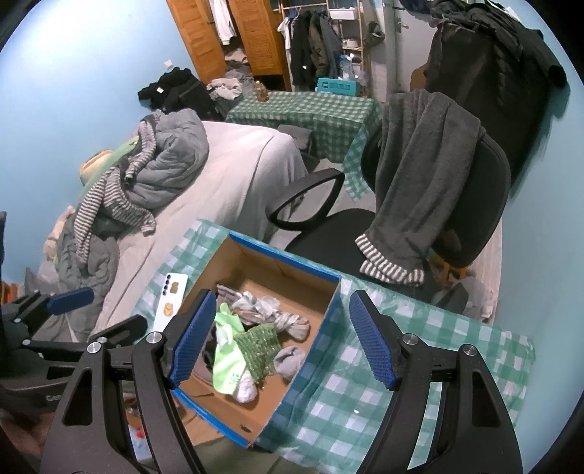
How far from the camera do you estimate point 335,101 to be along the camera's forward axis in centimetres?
146.6

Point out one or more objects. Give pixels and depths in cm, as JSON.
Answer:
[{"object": "lime-green cloth", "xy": [226, 361], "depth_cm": 34.7}, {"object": "white phone", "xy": [172, 299], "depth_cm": 48.4}, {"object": "grey garment", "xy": [420, 175], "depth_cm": 49.4}]

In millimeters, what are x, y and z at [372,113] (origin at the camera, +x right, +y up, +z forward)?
(634, 866, 1331)

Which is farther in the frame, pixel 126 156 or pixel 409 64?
pixel 409 64

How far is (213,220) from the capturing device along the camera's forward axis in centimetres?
96.3

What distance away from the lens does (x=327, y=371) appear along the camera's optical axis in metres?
0.347

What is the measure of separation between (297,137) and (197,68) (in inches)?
60.87

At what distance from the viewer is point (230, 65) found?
203.8cm

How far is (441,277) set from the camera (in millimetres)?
735

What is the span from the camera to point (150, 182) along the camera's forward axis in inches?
38.20

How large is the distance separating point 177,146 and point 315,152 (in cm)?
100.9

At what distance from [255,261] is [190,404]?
314mm

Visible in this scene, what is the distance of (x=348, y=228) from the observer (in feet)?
2.461

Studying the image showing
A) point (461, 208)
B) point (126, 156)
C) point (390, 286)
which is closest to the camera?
point (461, 208)

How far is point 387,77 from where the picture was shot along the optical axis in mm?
1700

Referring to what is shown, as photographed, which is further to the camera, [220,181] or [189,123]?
[189,123]

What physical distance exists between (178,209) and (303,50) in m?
1.758

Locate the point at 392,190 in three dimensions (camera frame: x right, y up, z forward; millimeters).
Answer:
(324, 133, 594)
